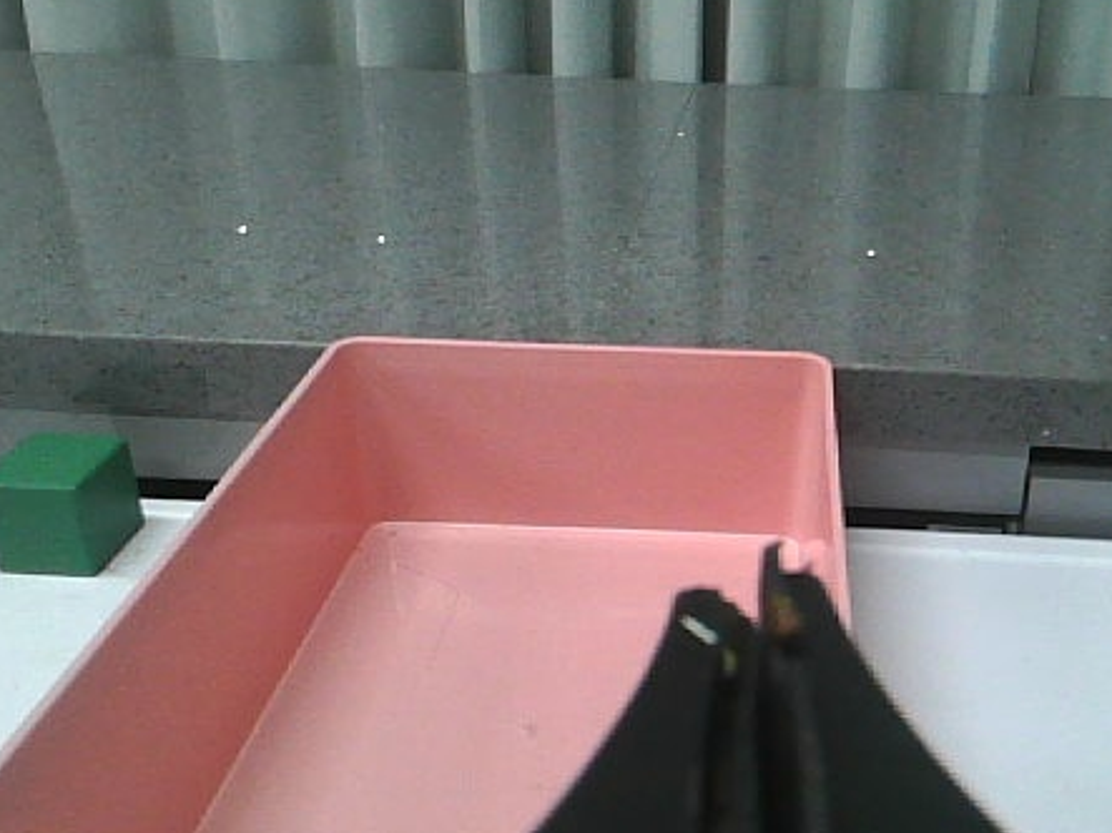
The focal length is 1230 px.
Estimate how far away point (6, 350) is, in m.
0.617
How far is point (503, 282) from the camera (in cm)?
69.9
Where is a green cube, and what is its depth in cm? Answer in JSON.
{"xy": [61, 500], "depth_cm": 57.0}
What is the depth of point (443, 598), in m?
0.571
